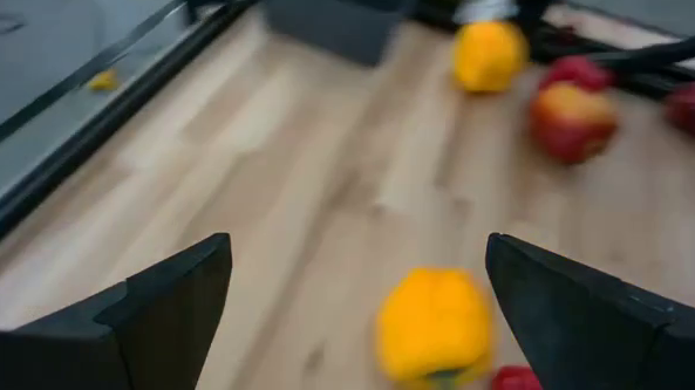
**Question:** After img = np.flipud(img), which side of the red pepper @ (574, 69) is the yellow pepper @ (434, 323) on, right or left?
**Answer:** Left

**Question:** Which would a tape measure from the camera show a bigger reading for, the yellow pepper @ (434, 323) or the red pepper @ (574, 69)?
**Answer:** The red pepper

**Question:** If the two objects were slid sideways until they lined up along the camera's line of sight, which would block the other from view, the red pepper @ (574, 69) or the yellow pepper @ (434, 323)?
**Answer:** The yellow pepper

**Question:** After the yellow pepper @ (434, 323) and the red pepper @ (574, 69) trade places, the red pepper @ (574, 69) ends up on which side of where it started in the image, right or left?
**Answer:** Left

